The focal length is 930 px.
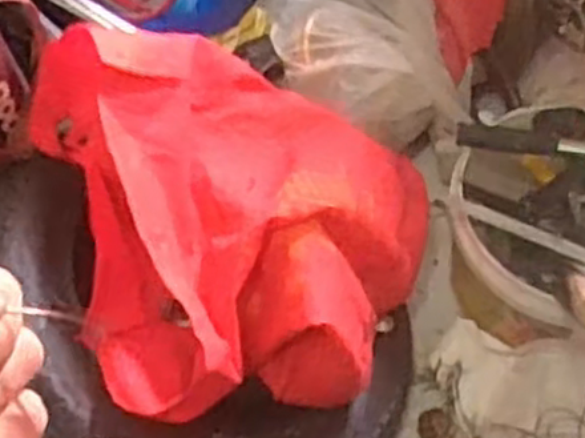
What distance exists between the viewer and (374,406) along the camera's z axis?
2.635ft

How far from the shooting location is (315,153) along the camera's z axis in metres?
0.784

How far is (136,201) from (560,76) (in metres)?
0.528

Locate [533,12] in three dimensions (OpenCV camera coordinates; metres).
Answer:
(0.253, -0.217, 0.949)

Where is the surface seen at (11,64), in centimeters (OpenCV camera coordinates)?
(-22.0, -12.3, 75.9)

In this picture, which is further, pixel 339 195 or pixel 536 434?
pixel 536 434

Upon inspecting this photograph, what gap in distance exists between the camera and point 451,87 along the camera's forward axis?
40.24 inches

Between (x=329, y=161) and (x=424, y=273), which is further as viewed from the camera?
(x=424, y=273)

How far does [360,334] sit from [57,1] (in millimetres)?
448

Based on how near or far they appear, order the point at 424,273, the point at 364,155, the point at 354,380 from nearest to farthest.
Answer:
the point at 354,380, the point at 364,155, the point at 424,273

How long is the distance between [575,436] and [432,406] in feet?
0.474

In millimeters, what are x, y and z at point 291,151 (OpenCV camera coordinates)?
(0, -58, 790)

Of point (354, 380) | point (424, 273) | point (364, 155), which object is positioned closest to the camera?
point (354, 380)

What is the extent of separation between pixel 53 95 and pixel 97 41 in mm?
105

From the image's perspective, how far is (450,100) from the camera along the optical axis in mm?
1011

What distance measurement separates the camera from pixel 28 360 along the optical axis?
32.1cm

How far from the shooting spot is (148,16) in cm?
94.1

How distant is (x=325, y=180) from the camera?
29.40 inches

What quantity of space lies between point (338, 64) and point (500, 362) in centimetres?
33.3

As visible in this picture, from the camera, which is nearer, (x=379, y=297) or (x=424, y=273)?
(x=379, y=297)

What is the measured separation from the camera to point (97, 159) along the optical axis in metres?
0.753

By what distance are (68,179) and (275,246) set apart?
0.182 metres

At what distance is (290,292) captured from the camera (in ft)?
2.279
